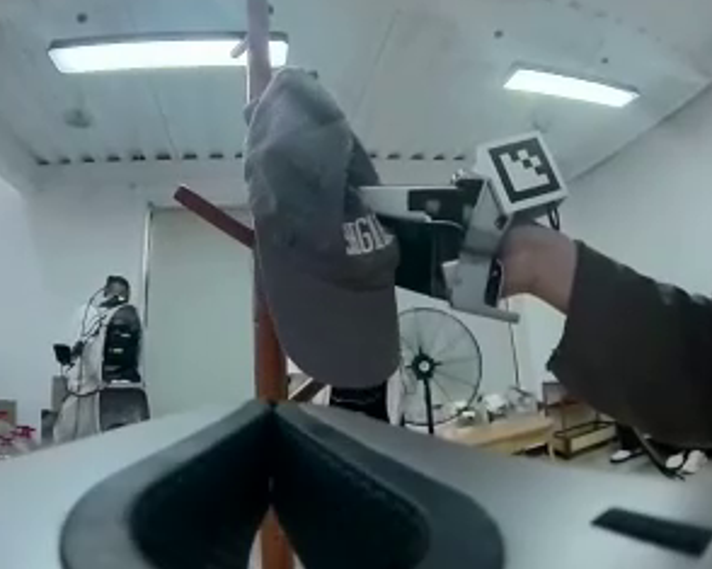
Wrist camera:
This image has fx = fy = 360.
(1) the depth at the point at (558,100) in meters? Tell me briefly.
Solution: Around 2.81 m.
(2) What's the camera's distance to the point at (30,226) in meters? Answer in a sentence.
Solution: It's about 2.44 m away.
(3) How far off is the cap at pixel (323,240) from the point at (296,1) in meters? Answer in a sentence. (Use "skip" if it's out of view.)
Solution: It's about 1.94 m.
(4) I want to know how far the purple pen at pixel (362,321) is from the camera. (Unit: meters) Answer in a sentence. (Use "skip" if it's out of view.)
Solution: skip
